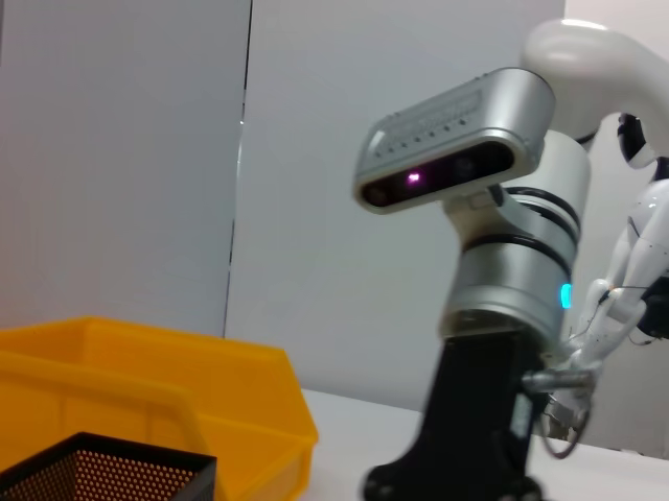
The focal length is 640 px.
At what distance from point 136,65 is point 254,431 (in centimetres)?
38.9

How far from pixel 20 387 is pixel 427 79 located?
0.602 metres

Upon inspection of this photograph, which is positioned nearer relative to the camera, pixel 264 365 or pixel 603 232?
pixel 264 365

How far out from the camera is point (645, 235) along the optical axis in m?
1.855

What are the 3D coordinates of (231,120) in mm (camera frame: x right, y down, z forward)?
(-128, -177, 848)

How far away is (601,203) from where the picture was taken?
2.434 meters

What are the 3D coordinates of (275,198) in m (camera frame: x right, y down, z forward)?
(-0.071, -0.075, 0.870)

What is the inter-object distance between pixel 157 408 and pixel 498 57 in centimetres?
61.6

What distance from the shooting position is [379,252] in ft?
2.746

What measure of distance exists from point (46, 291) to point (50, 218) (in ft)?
0.211

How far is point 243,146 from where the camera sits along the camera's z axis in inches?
34.58

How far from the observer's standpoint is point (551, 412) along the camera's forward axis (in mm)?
2128

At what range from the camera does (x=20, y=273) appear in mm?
533

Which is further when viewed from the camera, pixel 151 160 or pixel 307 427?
pixel 151 160

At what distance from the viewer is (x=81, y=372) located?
1.253 feet

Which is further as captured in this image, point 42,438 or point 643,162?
point 643,162

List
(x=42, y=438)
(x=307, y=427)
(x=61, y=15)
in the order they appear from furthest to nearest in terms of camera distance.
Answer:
1. (x=61, y=15)
2. (x=307, y=427)
3. (x=42, y=438)

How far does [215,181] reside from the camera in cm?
82.6

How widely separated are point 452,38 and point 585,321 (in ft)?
4.996

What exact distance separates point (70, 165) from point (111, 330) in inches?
6.20

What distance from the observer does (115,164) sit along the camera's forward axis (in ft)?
2.076

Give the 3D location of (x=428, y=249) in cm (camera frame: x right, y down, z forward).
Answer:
(12.9, -0.5, 82.1)

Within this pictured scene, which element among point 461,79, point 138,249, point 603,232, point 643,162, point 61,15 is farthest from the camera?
point 603,232
